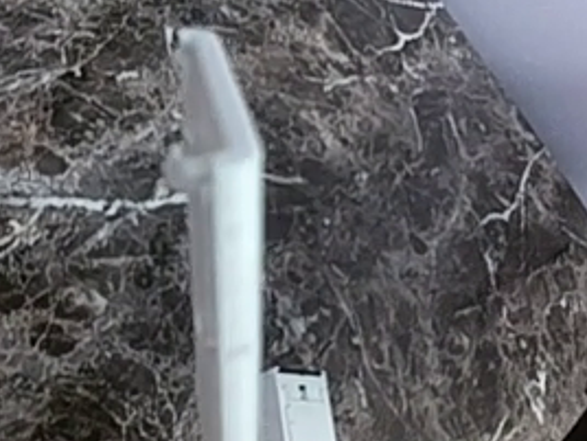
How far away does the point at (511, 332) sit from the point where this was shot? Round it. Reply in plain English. The point at (511, 332) sits about 20 in away.
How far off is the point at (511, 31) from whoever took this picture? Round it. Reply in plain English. Depth: 30 in.
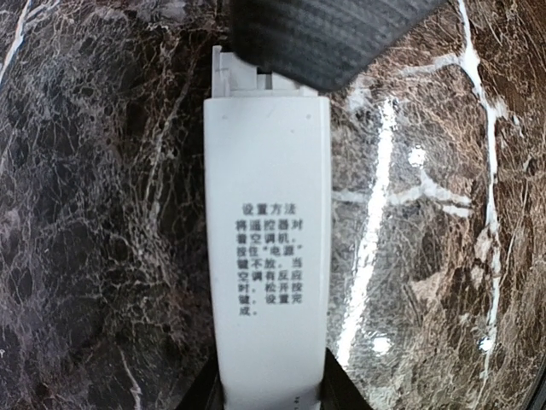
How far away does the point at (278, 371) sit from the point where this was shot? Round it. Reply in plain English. The point at (278, 371) sits about 3 in away.
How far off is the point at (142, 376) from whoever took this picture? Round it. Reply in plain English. Depth: 4 in.
